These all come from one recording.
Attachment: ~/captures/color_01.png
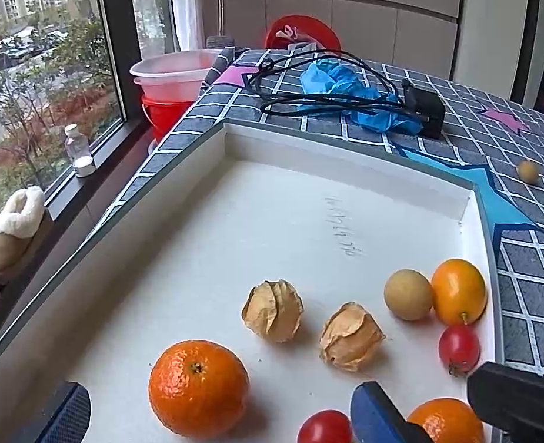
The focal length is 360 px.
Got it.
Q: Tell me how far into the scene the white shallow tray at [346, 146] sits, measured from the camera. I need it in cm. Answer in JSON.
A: {"result_cm": 26.9}
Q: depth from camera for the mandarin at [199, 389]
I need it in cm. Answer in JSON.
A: {"result_cm": 11.2}
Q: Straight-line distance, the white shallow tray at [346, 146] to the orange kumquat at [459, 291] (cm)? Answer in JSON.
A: {"result_cm": 14.3}
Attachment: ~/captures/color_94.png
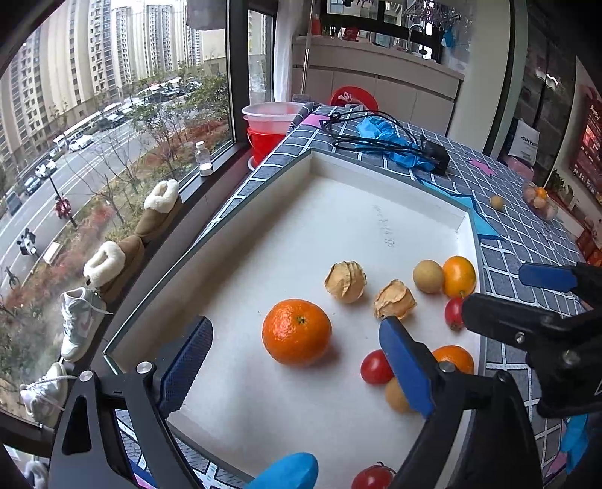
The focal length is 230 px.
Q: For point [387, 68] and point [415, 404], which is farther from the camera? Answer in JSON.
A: {"result": "point [387, 68]"}
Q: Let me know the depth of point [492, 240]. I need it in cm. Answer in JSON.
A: {"result_cm": 22.4}
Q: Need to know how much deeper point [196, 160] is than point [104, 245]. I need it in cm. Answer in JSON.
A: {"result_cm": 39.4}
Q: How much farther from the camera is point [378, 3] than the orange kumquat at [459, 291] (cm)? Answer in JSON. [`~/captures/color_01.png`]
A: {"result_cm": 115.6}
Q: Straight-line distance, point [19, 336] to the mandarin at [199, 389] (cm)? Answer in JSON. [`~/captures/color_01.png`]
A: {"result_cm": 8.7}
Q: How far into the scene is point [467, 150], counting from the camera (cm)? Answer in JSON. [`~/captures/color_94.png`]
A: {"result_cm": 47.0}
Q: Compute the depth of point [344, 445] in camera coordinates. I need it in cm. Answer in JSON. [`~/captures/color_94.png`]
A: {"result_cm": 9.8}
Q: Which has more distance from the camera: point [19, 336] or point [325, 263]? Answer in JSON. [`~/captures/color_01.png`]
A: {"result": "point [325, 263]"}
